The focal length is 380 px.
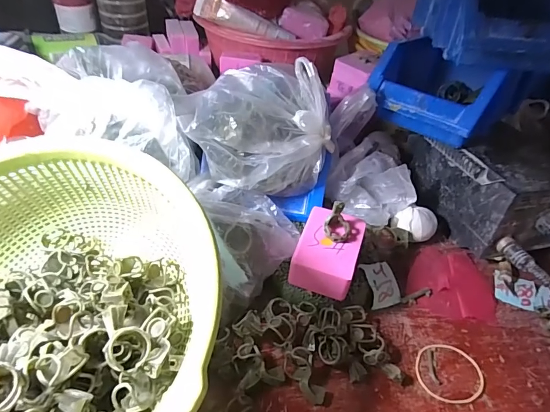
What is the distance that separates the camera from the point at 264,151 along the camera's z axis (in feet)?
1.091

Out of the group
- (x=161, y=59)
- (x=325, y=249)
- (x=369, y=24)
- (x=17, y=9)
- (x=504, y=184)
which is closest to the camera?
(x=325, y=249)

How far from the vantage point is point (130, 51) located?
355 millimetres

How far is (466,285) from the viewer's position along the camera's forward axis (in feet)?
1.169

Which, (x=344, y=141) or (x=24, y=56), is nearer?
(x=24, y=56)

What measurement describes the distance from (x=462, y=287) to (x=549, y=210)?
0.111 meters

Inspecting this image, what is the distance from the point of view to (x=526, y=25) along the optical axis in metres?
0.306

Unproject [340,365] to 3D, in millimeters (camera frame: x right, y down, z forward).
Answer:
(50, 121, 288)

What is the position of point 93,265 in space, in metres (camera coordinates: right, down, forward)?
(-0.131, 0.043, 0.276)

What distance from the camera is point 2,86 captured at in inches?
12.29

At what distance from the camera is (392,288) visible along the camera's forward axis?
340 mm

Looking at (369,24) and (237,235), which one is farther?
(369,24)

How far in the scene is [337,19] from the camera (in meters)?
0.578

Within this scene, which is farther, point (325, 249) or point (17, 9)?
point (17, 9)

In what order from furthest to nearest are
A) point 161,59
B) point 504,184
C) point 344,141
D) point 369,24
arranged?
point 369,24
point 344,141
point 161,59
point 504,184

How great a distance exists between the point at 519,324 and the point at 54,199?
1.285 feet

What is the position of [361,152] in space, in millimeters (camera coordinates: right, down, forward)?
(93, -57, 408)

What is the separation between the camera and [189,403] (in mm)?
170

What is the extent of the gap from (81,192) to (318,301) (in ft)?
0.653

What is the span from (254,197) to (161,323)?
6.14 inches

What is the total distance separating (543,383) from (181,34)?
2.082 feet

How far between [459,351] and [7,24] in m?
1.495

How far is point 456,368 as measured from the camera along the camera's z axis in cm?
29.9
